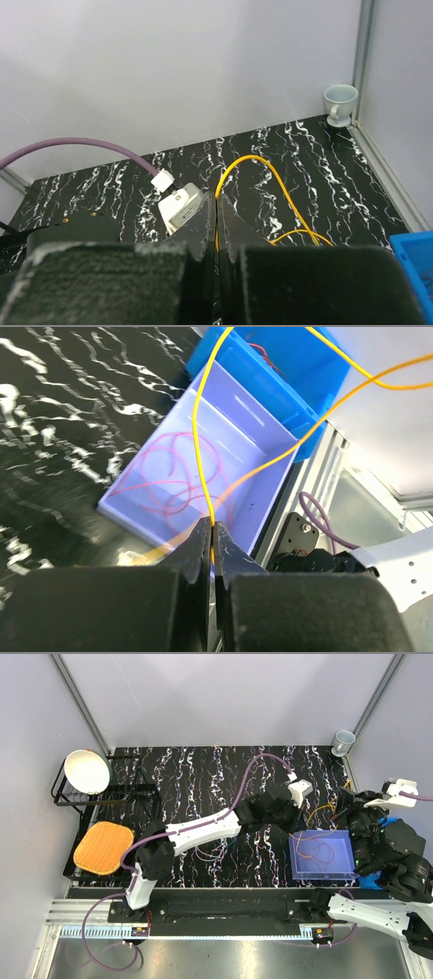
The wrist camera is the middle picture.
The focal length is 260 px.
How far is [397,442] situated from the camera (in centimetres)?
49.9

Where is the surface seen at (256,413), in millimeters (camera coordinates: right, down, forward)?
(54, -110, 369)

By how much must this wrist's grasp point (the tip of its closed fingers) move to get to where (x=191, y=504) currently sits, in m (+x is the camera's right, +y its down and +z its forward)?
(-0.033, -0.002, 0.210)

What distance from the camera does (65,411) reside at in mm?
308

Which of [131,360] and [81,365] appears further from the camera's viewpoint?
[131,360]

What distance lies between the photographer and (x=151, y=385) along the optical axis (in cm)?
36.4

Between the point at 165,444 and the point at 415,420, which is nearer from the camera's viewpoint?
the point at 165,444

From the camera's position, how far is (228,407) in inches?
15.23

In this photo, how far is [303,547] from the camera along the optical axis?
43.3 cm

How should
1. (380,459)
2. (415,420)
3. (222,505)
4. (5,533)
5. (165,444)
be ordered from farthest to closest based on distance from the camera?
(380,459)
(415,420)
(222,505)
(165,444)
(5,533)

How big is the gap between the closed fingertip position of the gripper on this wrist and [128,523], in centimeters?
13.6

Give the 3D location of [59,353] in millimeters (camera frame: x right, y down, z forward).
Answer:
(-191, -167, 315)

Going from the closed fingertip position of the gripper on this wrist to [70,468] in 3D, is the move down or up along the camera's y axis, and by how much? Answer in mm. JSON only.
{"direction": "up", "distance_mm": 47}

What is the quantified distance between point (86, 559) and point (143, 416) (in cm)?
19.1

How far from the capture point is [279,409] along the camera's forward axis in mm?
357

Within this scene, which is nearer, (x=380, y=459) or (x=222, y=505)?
(x=222, y=505)

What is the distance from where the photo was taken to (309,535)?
44.3 centimetres

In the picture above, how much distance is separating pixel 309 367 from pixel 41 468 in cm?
41.6

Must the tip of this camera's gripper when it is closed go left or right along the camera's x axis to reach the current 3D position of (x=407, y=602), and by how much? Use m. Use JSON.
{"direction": "right", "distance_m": 0.025}

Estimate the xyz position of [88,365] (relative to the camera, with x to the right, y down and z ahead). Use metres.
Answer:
(-0.163, -0.160, 0.329)

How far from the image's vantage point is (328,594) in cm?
3.3

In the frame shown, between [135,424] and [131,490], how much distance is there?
88 millimetres

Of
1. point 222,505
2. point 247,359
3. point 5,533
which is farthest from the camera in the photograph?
point 222,505

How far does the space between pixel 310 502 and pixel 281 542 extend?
0.105 meters

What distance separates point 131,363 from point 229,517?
0.252m

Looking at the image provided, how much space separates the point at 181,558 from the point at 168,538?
257mm

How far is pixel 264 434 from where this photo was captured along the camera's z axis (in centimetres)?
39.9
